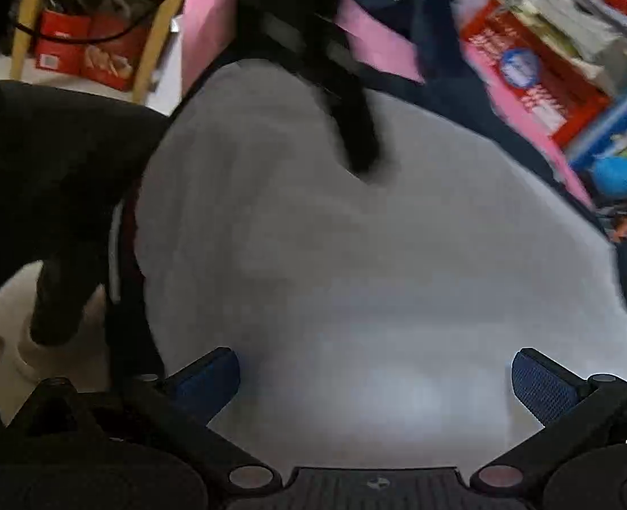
At what distance from the camera does the spot at <166, 432> appear (mm)? Format: JSON
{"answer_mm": 70}
Is the spot at <353, 129> more in the foreground than the spot at <522, 454>? Format: JSON
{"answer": false}
Does the spot at <616, 79> fall at a range of less than 300 millimeters from the camera? Format: JSON
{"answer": false}
